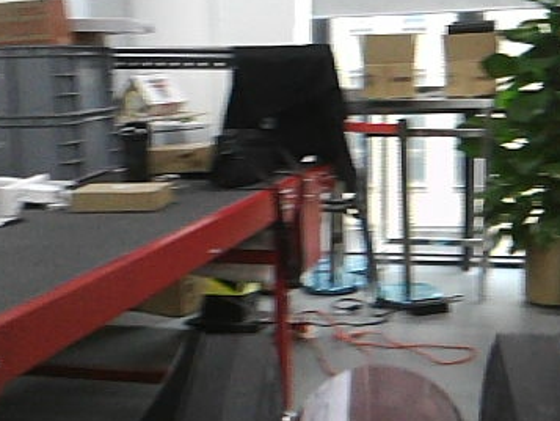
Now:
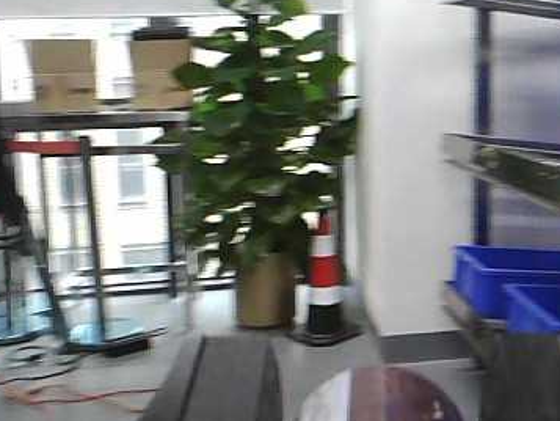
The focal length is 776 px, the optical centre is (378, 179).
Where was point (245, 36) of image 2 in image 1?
[549, 28]
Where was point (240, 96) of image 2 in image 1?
[541, 85]
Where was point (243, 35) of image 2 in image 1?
[548, 26]
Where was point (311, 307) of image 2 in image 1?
out of view
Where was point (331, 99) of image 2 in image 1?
out of view
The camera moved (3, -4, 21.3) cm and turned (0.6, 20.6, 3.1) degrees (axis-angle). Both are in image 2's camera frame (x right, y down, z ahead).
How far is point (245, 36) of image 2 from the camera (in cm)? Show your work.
In image 1: (549, 28)
Lens distortion: small
Corrected for the turn = (549, 28) rotated by (-0.6, -20.6, -3.1) degrees = (259, 37)
Parallax in x = 259 − 245 = 14 px
Pixels from centre = 259 − 378 = -119 px
Depth = (focal length × move right − pixels from centre × move ahead) / parallax = (776 × 3 − (-119) × 21.3) / 14 = (2328 − (-2534.7)) / 14 = 4862.7 / 14 = 347.3 cm
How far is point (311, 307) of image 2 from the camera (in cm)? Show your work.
In image 1: out of view, so can't triangulate
Estimated depth ≈ 346.6 cm
